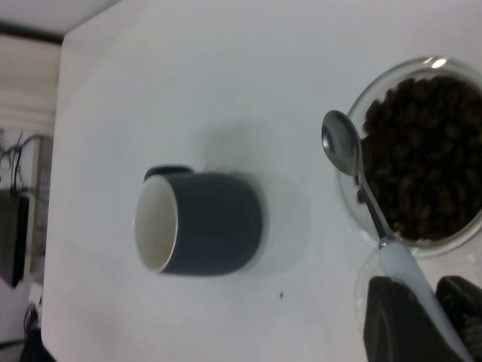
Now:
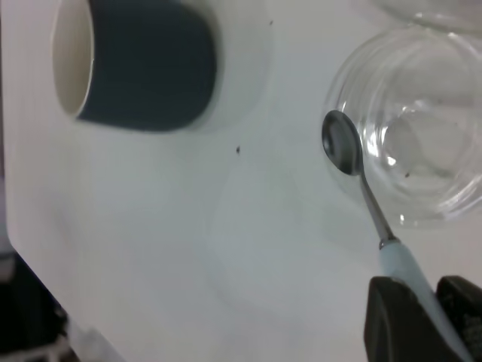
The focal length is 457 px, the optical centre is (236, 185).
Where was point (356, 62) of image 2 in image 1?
[377, 246]
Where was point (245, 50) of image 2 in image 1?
[287, 218]
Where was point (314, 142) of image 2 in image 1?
[346, 299]
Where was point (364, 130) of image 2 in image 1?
hidden
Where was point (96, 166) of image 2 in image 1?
[145, 285]
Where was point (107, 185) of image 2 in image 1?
[154, 305]
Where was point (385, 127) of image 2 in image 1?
hidden
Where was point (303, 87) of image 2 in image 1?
[336, 256]
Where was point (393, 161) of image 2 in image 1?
hidden
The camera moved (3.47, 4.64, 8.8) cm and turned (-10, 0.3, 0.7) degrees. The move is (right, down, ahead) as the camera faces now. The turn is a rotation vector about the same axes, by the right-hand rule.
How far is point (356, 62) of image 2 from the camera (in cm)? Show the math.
Match in image 1: (377, 246)
Lens distortion: small
Corrected for the turn = (377, 246) rotated by (10, -0.3, -0.7) degrees = (374, 164)
Parallax in y = 164 − 62 = 102 px
Pixels from centre = 164 − 185 = -21 px
Depth = (focal length × move down − pixels from centre × move ahead) ÷ parallax = (457 × 4.64 − (-21) × 8.8) ÷ 102 = (2120.48 − (-184.8)) ÷ 102 = 2305.28 ÷ 102 = 22.6 cm
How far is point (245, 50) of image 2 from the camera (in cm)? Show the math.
Match in image 1: (287, 218)
Lens distortion: small
Corrected for the turn = (287, 218) rotated by (10, -0.3, -0.7) degrees = (285, 137)
Parallax in y = 137 − 50 = 87 px
Pixels from centre = 137 − 185 = -48 px
Depth = (focal length × move down − pixels from centre × move ahead) ÷ parallax = (457 × 4.64 − (-48) × 8.8) ÷ 87 = (2120.48 − (-422.4)) ÷ 87 = 2542.88 ÷ 87 = 29.2 cm
